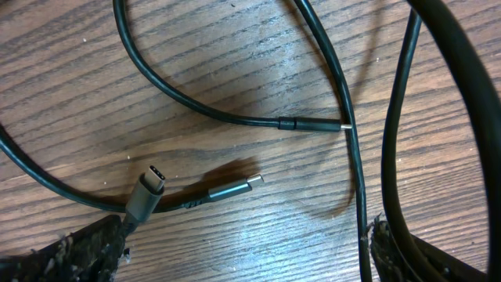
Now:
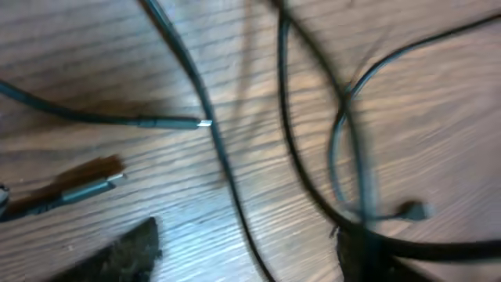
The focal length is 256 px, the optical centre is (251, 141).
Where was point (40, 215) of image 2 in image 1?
[189, 209]
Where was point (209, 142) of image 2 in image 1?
[344, 147]
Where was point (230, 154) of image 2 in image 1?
[365, 162]
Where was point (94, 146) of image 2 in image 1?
[235, 148]
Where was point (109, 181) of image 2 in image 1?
[248, 182]
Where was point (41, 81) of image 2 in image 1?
[197, 87]
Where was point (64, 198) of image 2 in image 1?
[210, 195]
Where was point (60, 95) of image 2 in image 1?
[211, 99]
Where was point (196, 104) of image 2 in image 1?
[336, 105]
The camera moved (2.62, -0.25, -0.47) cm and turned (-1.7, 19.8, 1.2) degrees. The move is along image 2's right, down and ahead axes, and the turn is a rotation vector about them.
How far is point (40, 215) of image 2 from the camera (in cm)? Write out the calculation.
Match in image 1: (189, 209)
Lens distortion: small
Without the rotation = (189, 209) rotated by (1.7, -19.8, -1.2) degrees = (85, 214)
Disparity in x = 85 - 40 = 45 px
Pixels from centre = 85 - 251 = -166 px
Depth = (focal length · move right - pixels from centre · move ahead) / disparity = (256 · 2.62 - (-166) · (-0.47)) / 45 = (670.72 - 78.02) / 45 = 592.7 / 45 = 13.2 cm
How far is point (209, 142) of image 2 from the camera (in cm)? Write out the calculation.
Match in image 1: (344, 147)
Lens distortion: small
Without the rotation = (344, 147) rotated by (1.7, -19.8, -1.2) degrees = (252, 138)
Disparity in x = 252 - 209 = 43 px
Pixels from centre = 252 - 251 = 1 px
Depth = (focal length · move right - pixels from centre · move ahead) / disparity = (256 · 2.62 - 1 · (-0.47)) / 43 = (670.72 - (-0.47)) / 43 = 671.19 / 43 = 15.6 cm
